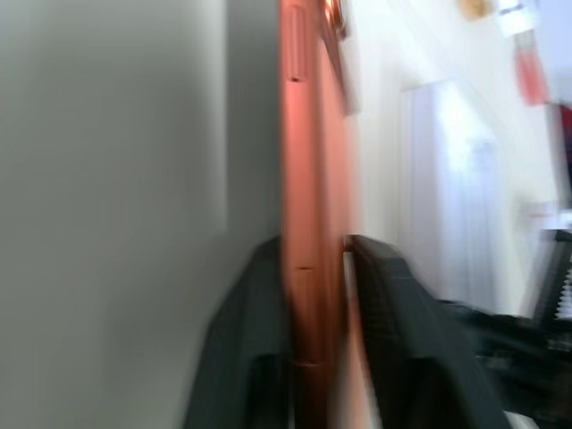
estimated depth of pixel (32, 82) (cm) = 7.5
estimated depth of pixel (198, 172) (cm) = 10.1
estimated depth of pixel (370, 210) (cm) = 16.9
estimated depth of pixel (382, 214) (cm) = 17.6
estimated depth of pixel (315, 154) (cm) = 7.6
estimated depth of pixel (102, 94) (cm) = 8.6
